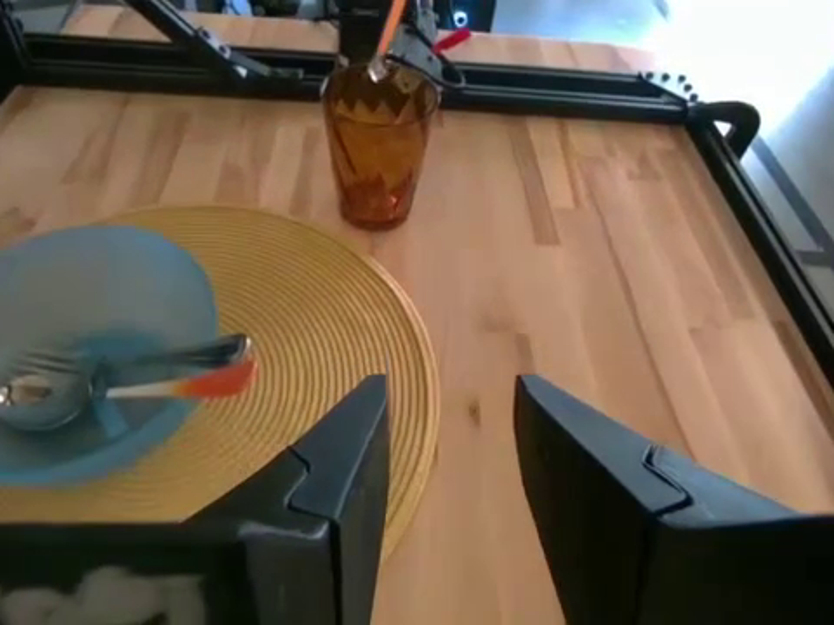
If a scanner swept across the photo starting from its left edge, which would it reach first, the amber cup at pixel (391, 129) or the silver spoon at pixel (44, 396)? The silver spoon
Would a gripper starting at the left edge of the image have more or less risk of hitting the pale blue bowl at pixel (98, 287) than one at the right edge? More
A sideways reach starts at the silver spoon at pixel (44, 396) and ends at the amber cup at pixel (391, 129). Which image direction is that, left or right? Right
